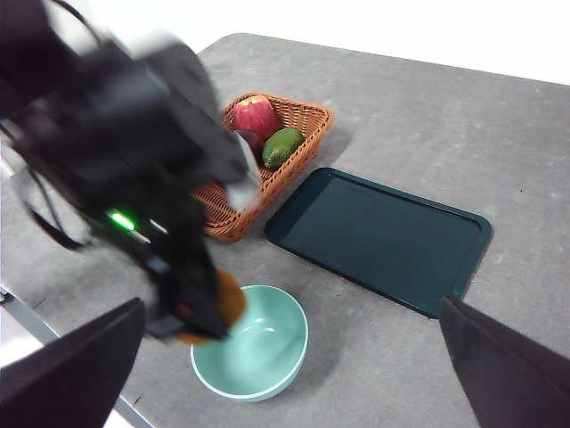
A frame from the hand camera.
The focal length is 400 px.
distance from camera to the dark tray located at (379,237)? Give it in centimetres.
The dark tray located at (379,237) lies at roughly 52.7 centimetres from the camera.

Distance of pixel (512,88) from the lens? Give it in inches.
Relative to the camera, pixel (512,88) sits at a depth of 27.7 inches.

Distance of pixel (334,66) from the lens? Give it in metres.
From the viewpoint of this photo, pixel (334,66) is 0.851 metres away.

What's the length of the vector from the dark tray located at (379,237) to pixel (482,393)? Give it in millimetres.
A string stretched from the dark tray located at (379,237) to pixel (482,393) would measure 433 millimetres.

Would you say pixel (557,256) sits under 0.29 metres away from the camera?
no

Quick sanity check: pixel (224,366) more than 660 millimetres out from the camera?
no

